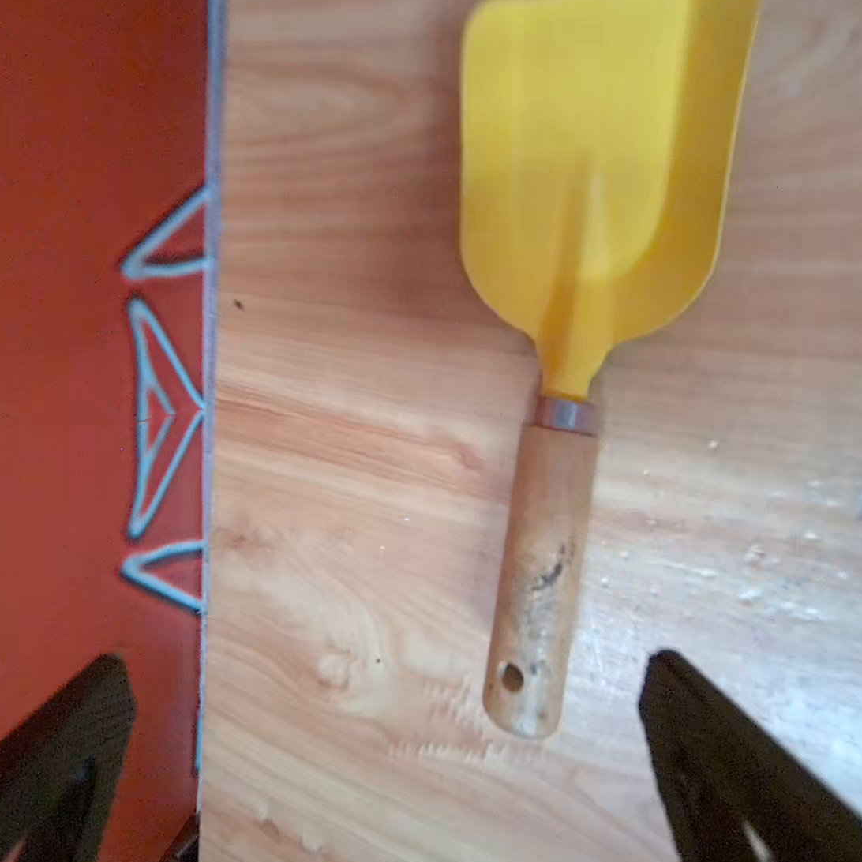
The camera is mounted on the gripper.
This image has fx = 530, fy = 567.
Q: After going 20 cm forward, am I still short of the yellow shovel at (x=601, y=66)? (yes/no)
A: No.
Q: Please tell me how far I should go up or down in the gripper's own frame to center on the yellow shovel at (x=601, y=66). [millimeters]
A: 94 mm up.
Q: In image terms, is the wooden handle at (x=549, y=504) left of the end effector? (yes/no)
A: No.
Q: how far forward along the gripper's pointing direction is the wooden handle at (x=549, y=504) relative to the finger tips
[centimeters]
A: 5.3 cm.
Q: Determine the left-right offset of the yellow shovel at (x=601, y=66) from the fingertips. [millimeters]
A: 60 mm to the right.
